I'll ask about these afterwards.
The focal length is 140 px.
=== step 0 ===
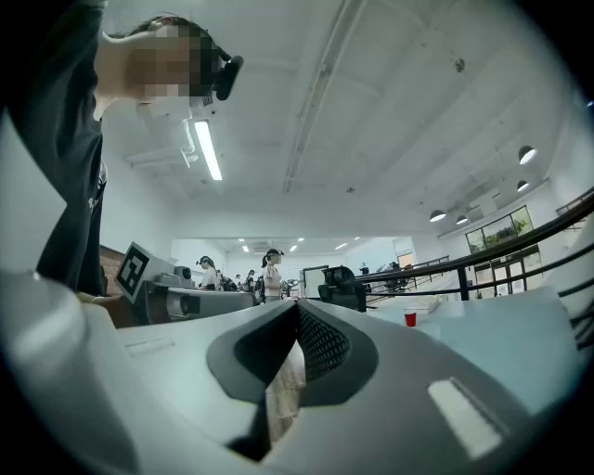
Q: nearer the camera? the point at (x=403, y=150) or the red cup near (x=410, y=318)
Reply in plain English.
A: The red cup near (x=410, y=318), it seems.
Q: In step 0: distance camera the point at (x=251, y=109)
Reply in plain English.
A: Its depth is about 1.72 m.
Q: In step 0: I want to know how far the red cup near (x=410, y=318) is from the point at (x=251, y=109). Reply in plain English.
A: About 2.96 m.
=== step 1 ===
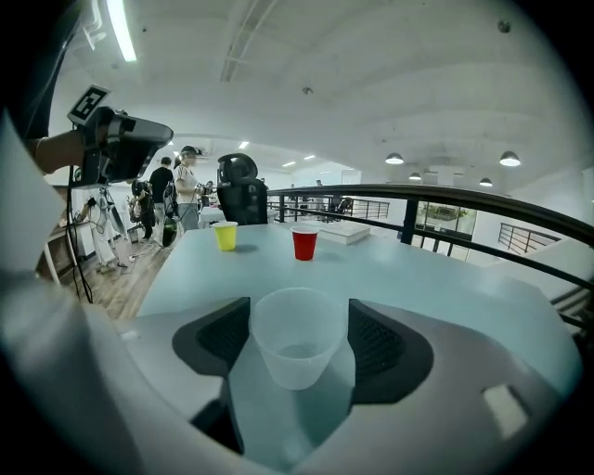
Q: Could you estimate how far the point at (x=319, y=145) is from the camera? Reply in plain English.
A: Looks like 3.59 m.
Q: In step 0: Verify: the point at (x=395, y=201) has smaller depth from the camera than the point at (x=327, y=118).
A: nope
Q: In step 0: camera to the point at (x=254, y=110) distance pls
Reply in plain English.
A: Around 1.76 m.
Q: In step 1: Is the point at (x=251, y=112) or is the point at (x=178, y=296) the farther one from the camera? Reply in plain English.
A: The point at (x=251, y=112) is deeper.
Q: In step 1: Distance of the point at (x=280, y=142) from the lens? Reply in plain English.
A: The point at (x=280, y=142) sits about 3.02 m away.
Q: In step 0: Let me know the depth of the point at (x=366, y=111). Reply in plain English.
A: About 1.93 m.
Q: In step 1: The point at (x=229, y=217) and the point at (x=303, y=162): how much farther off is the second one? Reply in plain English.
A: It's 4.24 m deeper.
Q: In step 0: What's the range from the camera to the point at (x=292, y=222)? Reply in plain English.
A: Somewhere near 3.70 m.
